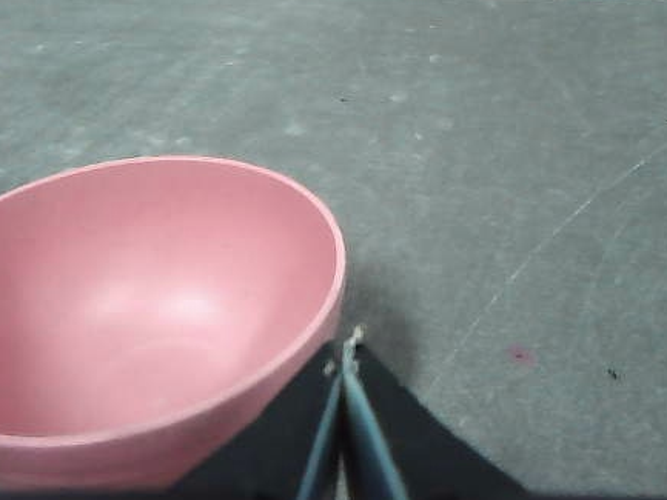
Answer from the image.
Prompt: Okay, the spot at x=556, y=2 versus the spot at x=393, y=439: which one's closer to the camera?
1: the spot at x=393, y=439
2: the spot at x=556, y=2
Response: 1

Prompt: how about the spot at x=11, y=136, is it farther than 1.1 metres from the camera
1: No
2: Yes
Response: 1

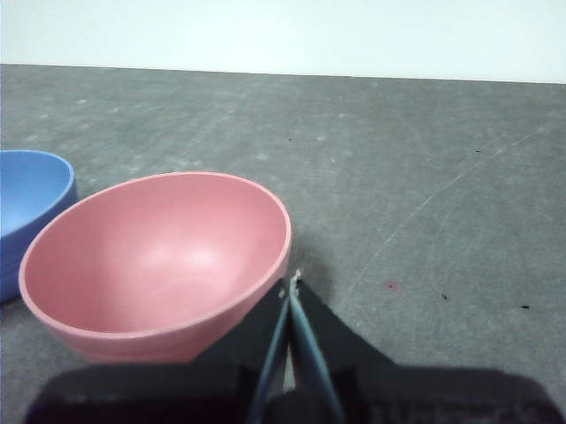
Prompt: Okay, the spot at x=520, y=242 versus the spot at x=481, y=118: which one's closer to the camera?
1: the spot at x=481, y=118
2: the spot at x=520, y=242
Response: 2

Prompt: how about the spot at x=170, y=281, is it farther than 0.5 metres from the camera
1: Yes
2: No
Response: 2

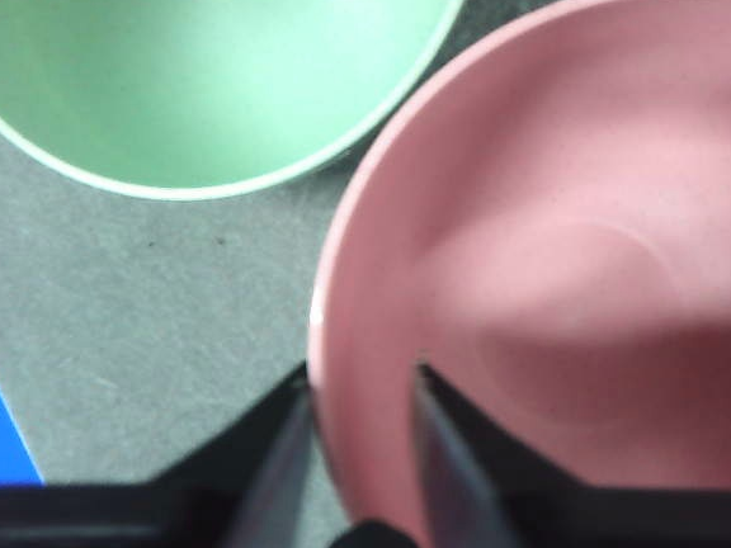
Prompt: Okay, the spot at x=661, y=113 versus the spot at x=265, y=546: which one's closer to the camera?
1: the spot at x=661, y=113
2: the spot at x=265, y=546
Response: 2

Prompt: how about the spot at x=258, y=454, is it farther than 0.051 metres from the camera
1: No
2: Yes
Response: 2

